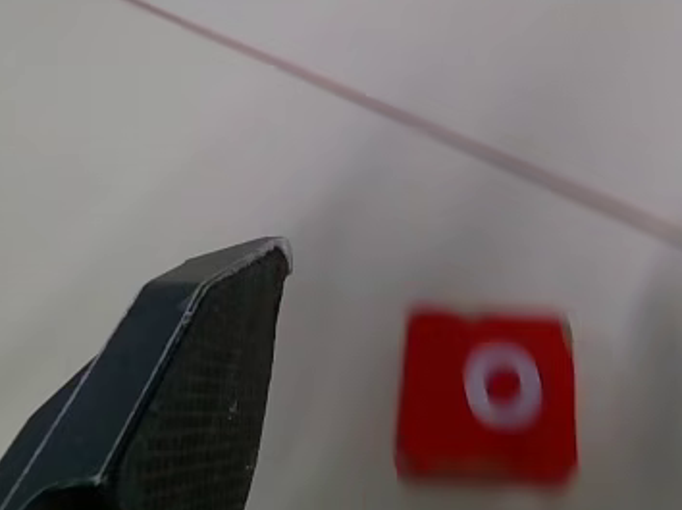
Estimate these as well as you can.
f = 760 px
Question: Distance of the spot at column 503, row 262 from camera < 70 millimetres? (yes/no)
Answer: No.

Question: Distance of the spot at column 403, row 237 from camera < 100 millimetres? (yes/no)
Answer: No.

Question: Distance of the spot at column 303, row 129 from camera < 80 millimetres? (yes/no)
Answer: No.

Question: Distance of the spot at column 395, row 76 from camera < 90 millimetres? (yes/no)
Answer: No.

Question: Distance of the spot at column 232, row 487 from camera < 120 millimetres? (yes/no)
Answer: Yes.

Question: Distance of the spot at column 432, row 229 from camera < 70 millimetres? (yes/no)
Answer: No.

